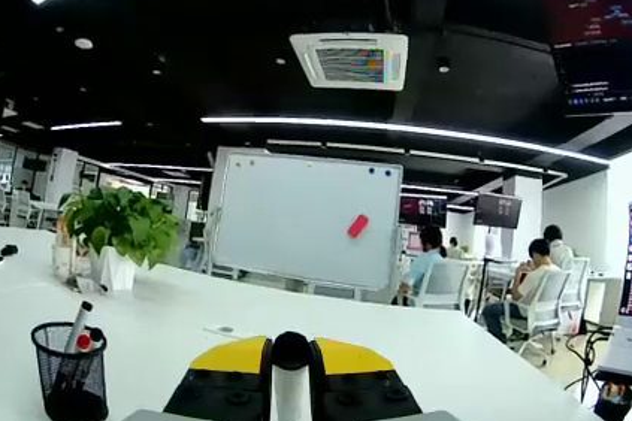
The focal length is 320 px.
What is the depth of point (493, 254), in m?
3.014
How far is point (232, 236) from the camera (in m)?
1.585
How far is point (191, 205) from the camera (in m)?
4.875
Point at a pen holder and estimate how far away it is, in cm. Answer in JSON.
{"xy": [70, 376], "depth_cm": 22.1}
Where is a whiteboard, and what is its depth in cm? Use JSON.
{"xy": [290, 209], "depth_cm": 152.5}
